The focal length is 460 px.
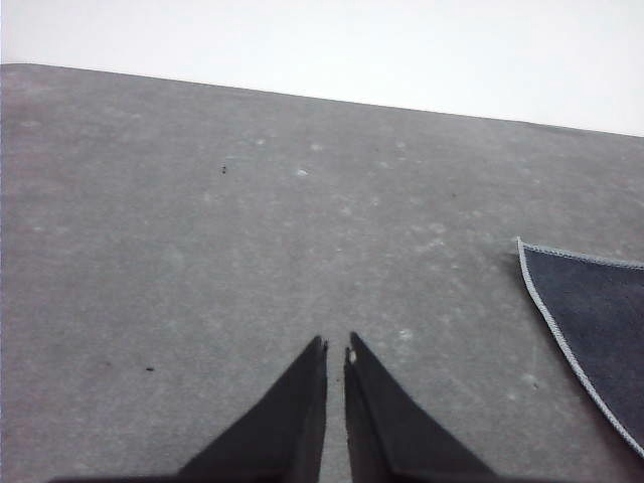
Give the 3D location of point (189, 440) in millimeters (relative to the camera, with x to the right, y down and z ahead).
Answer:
(-69, 94, 217)

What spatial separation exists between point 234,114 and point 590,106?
0.556 meters

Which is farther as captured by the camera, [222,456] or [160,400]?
[160,400]

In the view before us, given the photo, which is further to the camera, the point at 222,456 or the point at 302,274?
the point at 302,274

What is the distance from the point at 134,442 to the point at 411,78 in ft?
2.041

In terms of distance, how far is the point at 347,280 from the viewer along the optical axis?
337mm

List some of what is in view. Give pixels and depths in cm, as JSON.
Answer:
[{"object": "cloth", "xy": [599, 322], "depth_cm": 33.3}]

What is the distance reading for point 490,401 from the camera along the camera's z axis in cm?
26.2

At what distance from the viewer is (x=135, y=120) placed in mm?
532

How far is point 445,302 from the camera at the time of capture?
0.333m

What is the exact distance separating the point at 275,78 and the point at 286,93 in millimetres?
28

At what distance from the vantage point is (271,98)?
680mm

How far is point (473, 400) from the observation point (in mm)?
260

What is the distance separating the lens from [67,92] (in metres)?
0.581

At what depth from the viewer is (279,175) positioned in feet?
1.523

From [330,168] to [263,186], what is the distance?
0.090 meters

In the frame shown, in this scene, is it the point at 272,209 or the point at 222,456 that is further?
the point at 272,209

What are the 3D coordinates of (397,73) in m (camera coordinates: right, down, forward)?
(0.094, -0.250, 0.687)
